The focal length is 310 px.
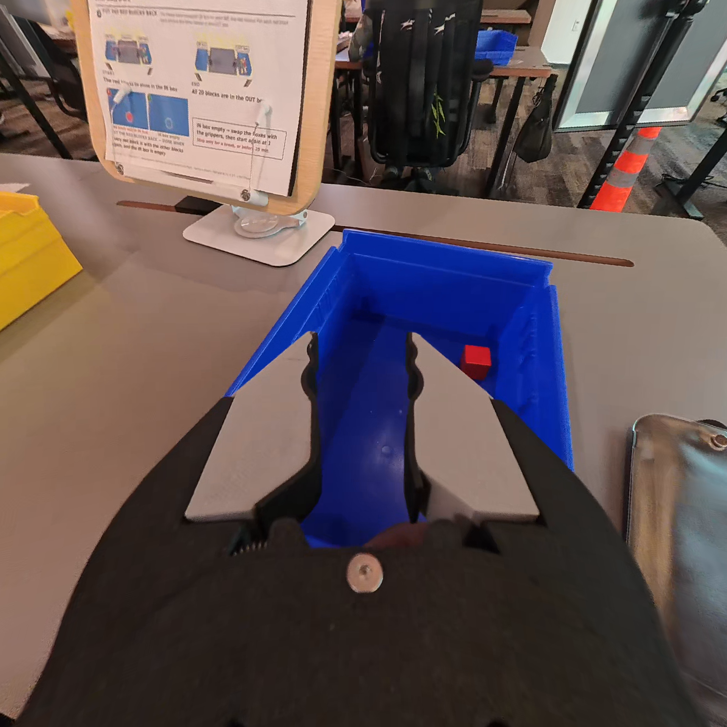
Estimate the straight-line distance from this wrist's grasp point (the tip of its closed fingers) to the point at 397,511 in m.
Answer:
0.170

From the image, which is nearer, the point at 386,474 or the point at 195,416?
the point at 386,474

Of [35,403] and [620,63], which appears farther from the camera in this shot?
[620,63]

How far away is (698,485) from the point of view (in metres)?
0.248

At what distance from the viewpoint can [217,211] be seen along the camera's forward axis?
56.1 centimetres

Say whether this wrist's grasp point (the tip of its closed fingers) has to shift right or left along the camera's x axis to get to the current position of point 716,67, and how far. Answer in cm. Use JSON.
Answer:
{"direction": "right", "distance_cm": 60.1}

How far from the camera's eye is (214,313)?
40.2 cm

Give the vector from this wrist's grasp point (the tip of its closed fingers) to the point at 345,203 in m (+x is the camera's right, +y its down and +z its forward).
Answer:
(-0.035, -0.294, 0.434)

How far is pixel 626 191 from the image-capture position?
139.6 cm

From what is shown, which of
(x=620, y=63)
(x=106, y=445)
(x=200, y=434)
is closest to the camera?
(x=200, y=434)

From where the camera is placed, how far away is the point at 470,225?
530mm

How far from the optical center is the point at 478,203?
1.889ft

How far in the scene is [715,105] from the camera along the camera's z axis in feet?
11.217

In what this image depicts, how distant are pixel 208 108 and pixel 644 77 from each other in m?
0.695

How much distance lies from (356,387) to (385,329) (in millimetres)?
91

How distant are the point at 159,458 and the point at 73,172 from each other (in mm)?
816

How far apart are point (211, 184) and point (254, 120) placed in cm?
8.6

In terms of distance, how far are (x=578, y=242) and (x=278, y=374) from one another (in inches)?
22.76

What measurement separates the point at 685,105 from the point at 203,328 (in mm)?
911

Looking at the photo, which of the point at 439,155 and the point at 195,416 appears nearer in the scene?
the point at 195,416

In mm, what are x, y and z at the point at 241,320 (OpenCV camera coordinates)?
(-157, -55, 393)

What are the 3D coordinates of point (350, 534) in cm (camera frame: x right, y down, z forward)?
(-1.0, 13.5, 24.2)

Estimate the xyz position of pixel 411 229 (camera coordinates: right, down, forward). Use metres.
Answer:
(0.082, -0.230, 0.525)

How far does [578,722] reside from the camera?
0.036m

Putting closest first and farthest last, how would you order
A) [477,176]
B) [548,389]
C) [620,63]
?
1. [548,389]
2. [620,63]
3. [477,176]

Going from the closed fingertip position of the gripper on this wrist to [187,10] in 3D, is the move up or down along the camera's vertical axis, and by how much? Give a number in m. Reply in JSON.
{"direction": "up", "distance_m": 0.354}

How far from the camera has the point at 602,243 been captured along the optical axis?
1.610ft
